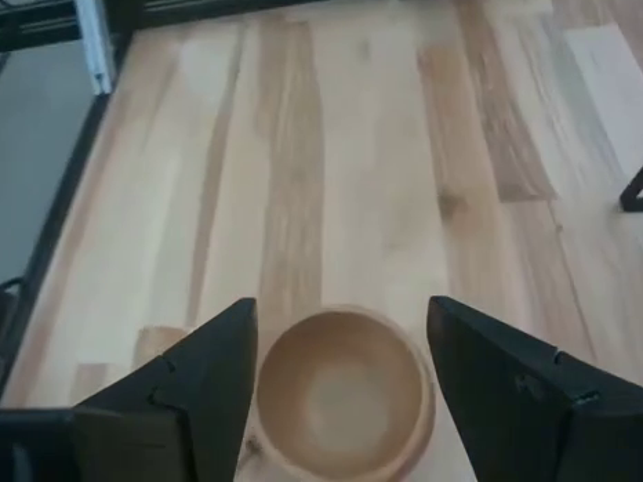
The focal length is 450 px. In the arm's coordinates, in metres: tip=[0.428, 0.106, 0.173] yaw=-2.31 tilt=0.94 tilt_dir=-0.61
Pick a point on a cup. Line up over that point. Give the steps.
Cup: pixel (338, 391)
Spot straight below the gripper: (370, 435)
Offset right in the picture: about -0.017 m
Offset up in the picture: about 0.024 m
Picture right, in the arm's axes = (cos(yaw), sin(yaw)) = (cos(-2.31), sin(-2.31)) = (-0.674, -0.739)
Picture up, in the arm's axes = (-sin(yaw), cos(yaw)) = (0.739, -0.674)
Move = offset right * picture right + offset up * picture up = -0.017 * (-0.674, -0.739) + 0.024 * (0.739, -0.674) = (0.029, -0.004) m
Goal = tip + move = (0.428, 0.106) + (0.029, -0.004) = (0.457, 0.102) m
Distance to move = sqrt(0.029^2 + (-0.004)^2) = 0.029 m
Lined up already (within 0.02 m)? 0.029 >= 0.02, so no
